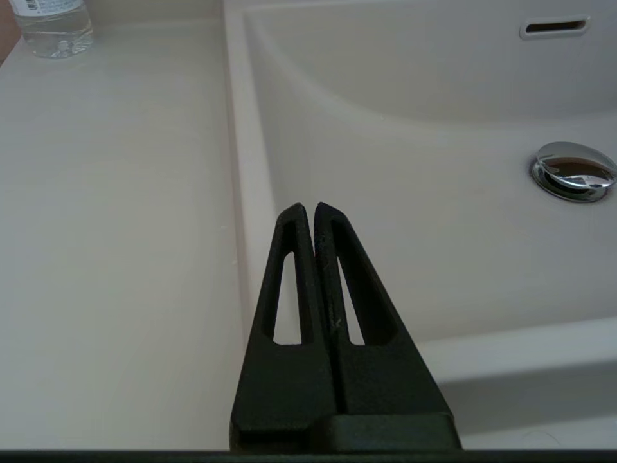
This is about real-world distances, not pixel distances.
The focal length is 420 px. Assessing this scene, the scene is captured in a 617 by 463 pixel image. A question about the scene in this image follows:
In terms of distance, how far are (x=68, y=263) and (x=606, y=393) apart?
0.28 m

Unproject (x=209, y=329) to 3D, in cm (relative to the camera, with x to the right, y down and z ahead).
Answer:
(-5.2, 5.1, 21.4)

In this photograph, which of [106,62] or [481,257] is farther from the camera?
[106,62]

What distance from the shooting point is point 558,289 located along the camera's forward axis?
0.30 m

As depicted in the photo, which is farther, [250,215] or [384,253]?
[384,253]

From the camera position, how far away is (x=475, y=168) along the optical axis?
39.3 cm

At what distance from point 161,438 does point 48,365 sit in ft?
0.23

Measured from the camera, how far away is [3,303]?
8.53 inches

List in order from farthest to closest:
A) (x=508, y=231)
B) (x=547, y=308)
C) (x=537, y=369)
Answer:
1. (x=508, y=231)
2. (x=547, y=308)
3. (x=537, y=369)

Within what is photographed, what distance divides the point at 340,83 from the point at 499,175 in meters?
0.17

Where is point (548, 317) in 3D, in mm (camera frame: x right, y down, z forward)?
(158, 57, 287)

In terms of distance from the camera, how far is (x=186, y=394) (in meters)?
0.19

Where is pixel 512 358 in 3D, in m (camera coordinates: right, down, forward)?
(0.070, 0.044, 0.149)

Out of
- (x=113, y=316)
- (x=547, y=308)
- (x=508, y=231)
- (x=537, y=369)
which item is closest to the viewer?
(x=537, y=369)

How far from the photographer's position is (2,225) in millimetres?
254

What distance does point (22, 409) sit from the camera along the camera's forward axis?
180mm

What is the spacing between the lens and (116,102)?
355 mm

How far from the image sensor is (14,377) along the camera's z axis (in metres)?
0.19

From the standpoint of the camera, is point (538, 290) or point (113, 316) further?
point (538, 290)

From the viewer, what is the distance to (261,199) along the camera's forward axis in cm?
18.8

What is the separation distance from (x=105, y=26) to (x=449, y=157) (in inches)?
15.85

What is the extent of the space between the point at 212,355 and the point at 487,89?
0.37m

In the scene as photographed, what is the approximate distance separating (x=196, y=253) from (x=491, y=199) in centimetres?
25.5
